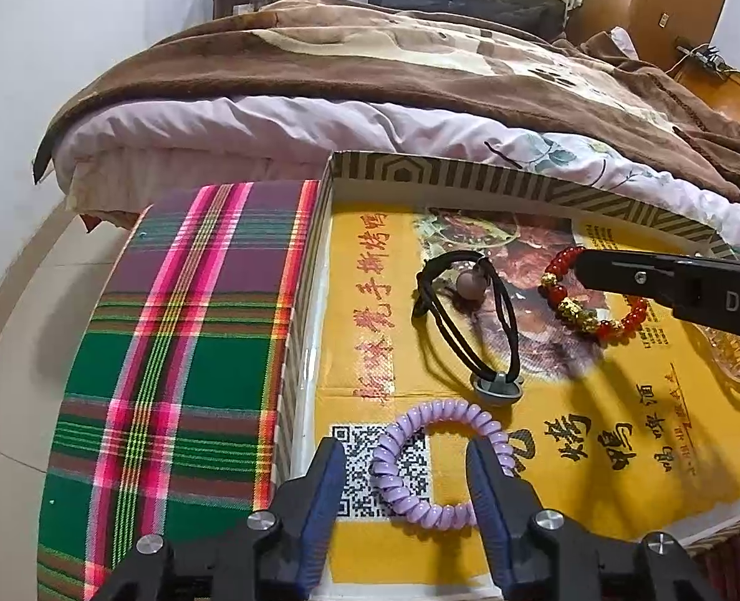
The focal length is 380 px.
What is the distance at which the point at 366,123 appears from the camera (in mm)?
476

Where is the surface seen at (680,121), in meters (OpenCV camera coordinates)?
(1.041, -0.680, 0.898)

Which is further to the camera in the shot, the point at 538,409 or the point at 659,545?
the point at 538,409

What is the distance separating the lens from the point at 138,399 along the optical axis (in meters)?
0.149

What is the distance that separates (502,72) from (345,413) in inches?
34.08

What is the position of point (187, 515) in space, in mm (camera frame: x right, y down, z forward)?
(-73, 79, 119)

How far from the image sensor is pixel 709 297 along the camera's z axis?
0.087 metres

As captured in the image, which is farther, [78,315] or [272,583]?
[78,315]

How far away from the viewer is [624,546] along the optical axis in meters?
0.058

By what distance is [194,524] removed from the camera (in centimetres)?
11.7

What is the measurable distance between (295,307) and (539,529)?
11.0 centimetres

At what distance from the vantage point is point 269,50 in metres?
0.595

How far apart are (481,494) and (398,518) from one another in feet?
0.153

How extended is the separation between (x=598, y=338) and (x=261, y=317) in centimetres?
17.6

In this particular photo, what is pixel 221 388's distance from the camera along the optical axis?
0.513ft

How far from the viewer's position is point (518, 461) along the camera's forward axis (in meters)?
0.136

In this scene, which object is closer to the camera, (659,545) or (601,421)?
(659,545)
